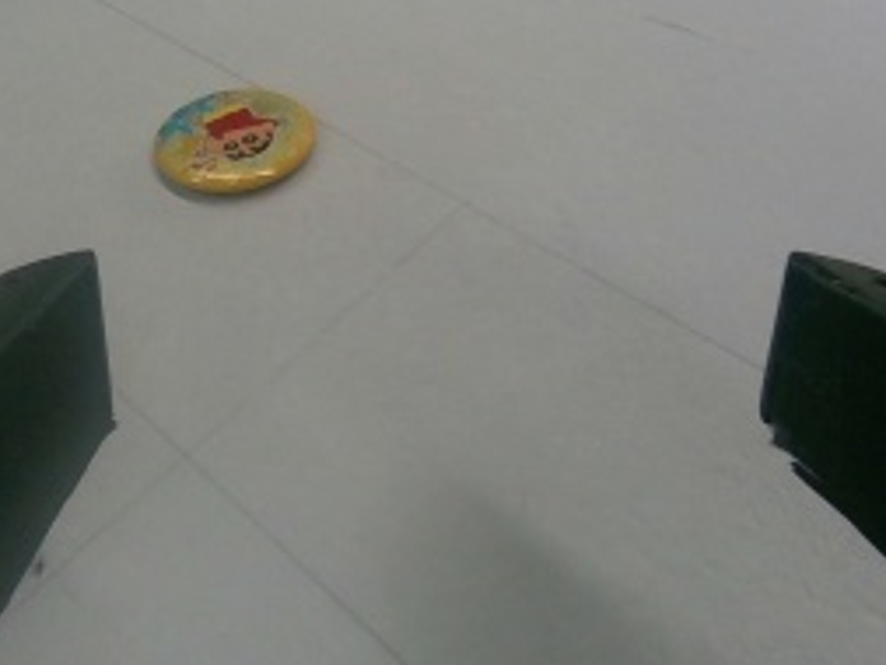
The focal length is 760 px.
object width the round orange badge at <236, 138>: 43 mm
